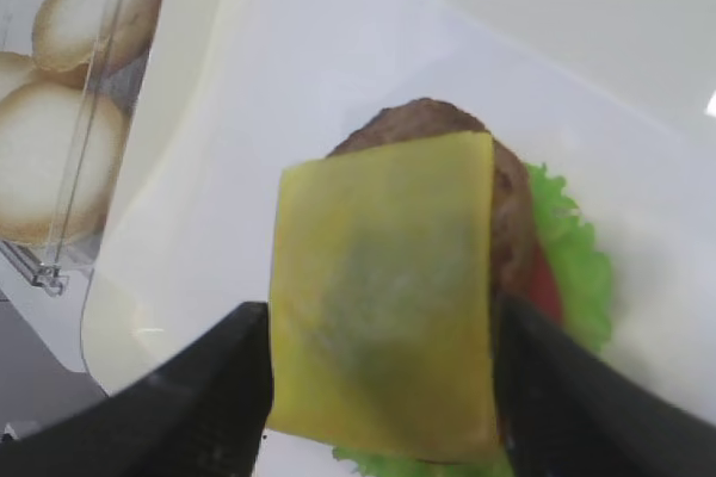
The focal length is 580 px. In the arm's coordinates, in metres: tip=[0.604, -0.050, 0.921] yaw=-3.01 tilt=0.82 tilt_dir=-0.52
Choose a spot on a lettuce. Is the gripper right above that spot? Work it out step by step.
Lettuce: pixel (585, 268)
Where the gripper would land: (470, 333)
Error right in the image ~ 0.020 m
Error up in the image ~ 0.016 m
Image right, in the arm's axes = (cos(yaw), sin(yaw)) = (cos(-3.01), sin(-3.01)) = (-0.991, -0.131)
Image up, in the arm's axes = (-sin(yaw), cos(yaw)) = (0.131, -0.991)
Move = error right * image right + error up * image up = 0.020 * (-0.991, -0.131) + 0.016 * (0.131, -0.991) = (-0.018, -0.018) m
New position = tip + move = (0.604, -0.050) + (-0.018, -0.018) = (0.586, -0.068) m
Length of the move = sqrt((-0.018)**2 + (-0.018)**2) = 0.025 m
Lined up (within 0.02 m)? 0.025 >= 0.02, so no
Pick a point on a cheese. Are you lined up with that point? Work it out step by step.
Cheese: pixel (382, 304)
Where the gripper would land: (470, 333)
Error right in the image ~ -0.028 m
Error up in the image ~ 0.006 m
Image right, in the arm's axes = (cos(yaw), sin(yaw)) = (cos(-3.01), sin(-3.01)) = (-0.991, -0.131)
Image up, in the arm's axes = (-sin(yaw), cos(yaw)) = (0.131, -0.991)
Move = error right * image right + error up * image up = -0.028 * (-0.991, -0.131) + 0.006 * (0.131, -0.991) = (0.029, -0.002) m
New position = tip + move = (0.604, -0.050) + (0.029, -0.002) = (0.633, -0.052) m
Length of the move = sqrt(0.029**2 + (-0.002)**2) = 0.029 m
Lined up (within 0.02 m)? 0.029 >= 0.02, so no
